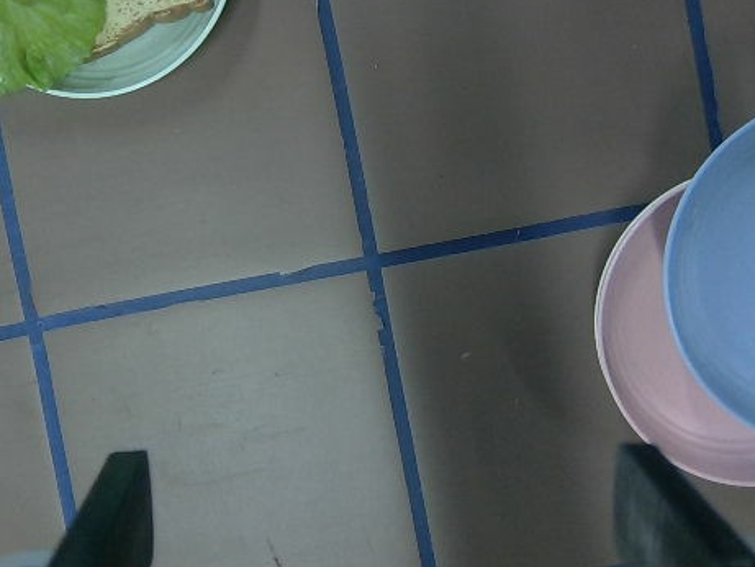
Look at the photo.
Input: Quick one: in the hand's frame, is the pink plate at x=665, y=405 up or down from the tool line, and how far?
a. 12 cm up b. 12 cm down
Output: b
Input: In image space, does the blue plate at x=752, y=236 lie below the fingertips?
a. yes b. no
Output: b
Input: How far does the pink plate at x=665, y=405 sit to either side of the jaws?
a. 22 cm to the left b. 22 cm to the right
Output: b
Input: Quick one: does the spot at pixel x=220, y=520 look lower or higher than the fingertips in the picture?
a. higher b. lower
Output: b
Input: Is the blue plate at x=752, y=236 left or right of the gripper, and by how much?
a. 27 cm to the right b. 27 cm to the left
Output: a
